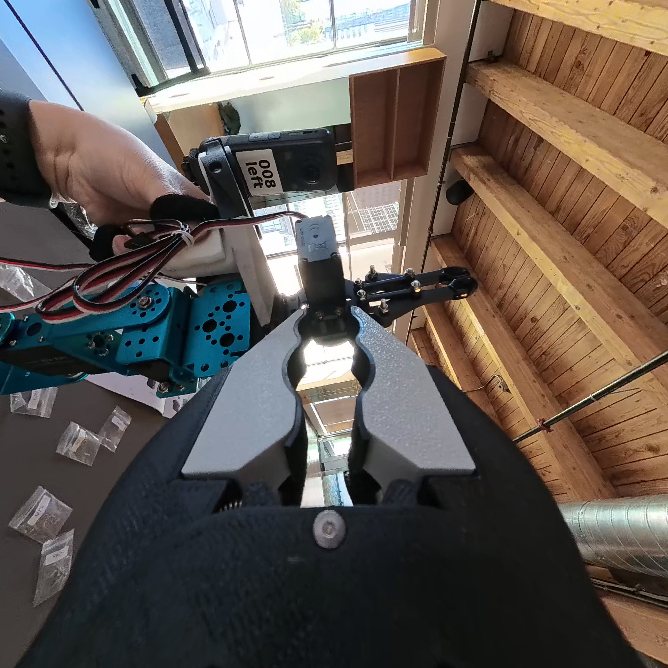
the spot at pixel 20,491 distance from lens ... 1.0 feet
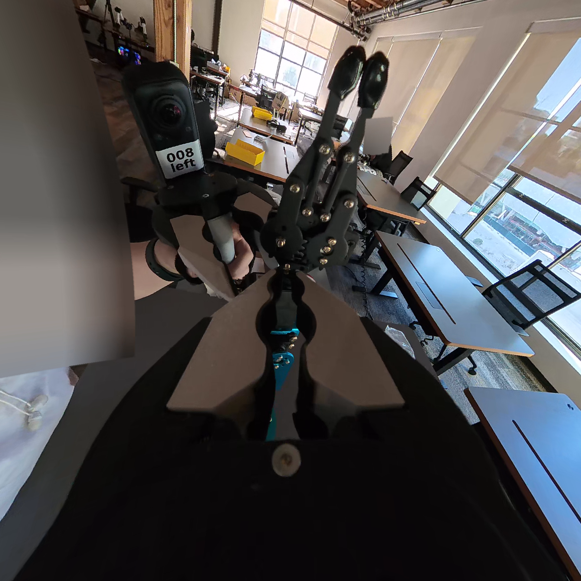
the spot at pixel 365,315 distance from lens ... 7.9 feet
